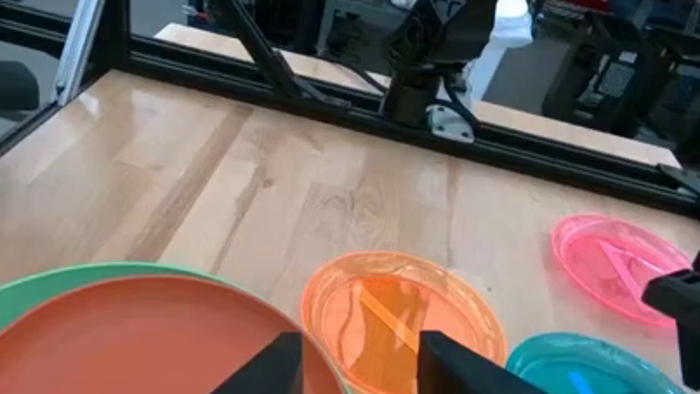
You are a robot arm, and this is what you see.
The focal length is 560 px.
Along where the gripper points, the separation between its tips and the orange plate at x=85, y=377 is 17 cm.
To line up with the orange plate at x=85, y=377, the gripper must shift left.
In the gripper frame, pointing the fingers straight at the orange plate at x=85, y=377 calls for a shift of 13 cm to the left and 11 cm down.
